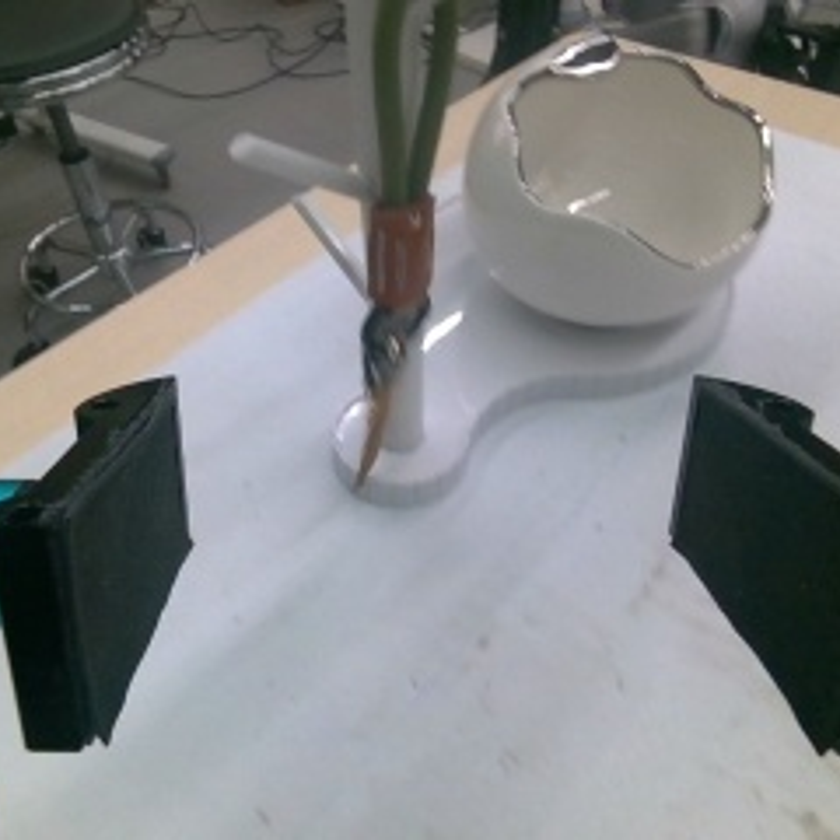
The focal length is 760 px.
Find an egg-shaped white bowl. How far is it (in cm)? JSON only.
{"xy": [617, 180], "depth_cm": 37.1}
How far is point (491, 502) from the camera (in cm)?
31.4
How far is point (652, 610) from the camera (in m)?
0.279
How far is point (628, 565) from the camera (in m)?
0.292
